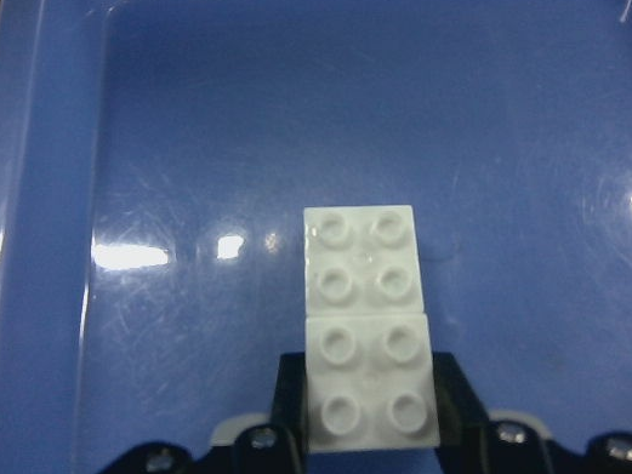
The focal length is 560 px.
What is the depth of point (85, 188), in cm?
18.6
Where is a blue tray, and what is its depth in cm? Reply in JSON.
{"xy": [217, 64], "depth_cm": 21.2}
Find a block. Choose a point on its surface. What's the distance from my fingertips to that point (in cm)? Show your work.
Where the fingertips would meet: pixel (367, 388), depth: about 16.0 cm
Block: pixel (363, 270), depth: about 15.7 cm
Ahead = object depth - fingertip depth = 15.7 - 16.0 = -0.3 cm
Right of the fingertips: about -0.2 cm
Down from the fingertips: about -3.4 cm
Total distance = sqrt(ahead^2 + right^2 + down^2) = sqrt((-0.3)^2 + (-0.2)^2 + (-3.4)^2) = 3.4 cm
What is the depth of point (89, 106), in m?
0.20
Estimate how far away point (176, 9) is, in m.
0.22
